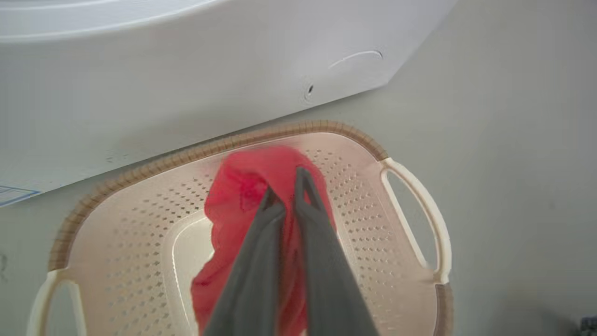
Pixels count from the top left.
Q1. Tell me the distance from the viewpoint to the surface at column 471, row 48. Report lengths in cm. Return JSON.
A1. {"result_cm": 51.6}

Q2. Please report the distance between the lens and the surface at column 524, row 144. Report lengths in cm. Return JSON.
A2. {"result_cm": 44.5}

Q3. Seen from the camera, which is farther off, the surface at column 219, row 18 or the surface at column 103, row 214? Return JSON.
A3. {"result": "surface at column 103, row 214"}

